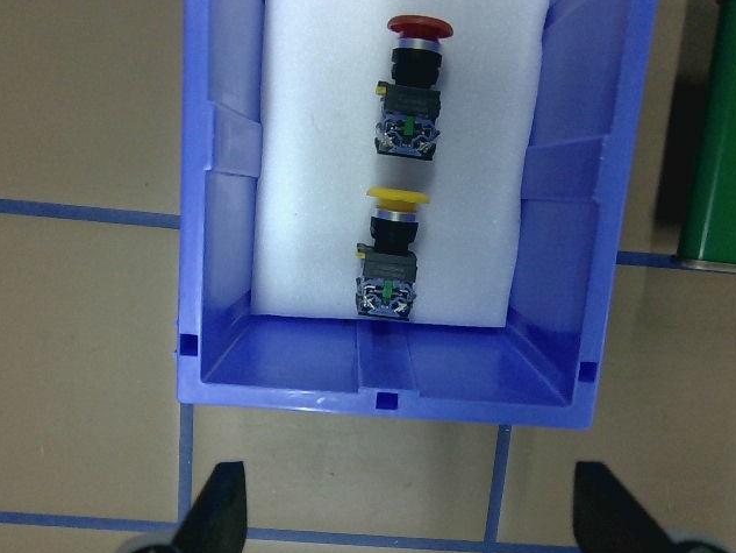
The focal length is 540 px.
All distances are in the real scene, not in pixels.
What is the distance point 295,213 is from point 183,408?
17.5cm

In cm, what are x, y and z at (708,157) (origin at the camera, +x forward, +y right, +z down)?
(31.2, 19.9, -6.9)

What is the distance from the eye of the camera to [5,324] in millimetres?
390

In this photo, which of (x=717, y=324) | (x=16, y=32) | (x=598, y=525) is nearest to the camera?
(x=598, y=525)

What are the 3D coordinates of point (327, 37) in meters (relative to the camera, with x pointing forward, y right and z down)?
(0.333, -0.025, -0.147)

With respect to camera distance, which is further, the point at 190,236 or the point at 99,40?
the point at 99,40

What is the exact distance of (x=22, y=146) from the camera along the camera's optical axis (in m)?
0.368

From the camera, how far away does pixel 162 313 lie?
1.281ft

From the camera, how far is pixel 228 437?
0.409 metres

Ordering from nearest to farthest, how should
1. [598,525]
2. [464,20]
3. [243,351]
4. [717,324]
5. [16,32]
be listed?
[598,525] → [243,351] → [464,20] → [16,32] → [717,324]

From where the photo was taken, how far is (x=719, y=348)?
40.6cm

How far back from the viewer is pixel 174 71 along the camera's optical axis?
36.1 cm

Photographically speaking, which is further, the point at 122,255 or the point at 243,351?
the point at 122,255

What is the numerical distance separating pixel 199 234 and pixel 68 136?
0.193 metres

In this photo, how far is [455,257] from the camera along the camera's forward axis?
0.355m

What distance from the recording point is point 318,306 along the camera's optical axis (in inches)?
14.14

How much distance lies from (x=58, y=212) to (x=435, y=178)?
26.1 centimetres

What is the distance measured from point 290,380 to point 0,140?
27.3 cm

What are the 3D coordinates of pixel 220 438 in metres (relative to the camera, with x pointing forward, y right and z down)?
(0.409, -0.112, 0.122)

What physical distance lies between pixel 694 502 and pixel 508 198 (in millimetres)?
299

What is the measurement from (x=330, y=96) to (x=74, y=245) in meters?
0.208

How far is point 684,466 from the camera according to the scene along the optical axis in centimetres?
42.3

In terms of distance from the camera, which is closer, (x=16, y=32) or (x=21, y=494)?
(x=16, y=32)
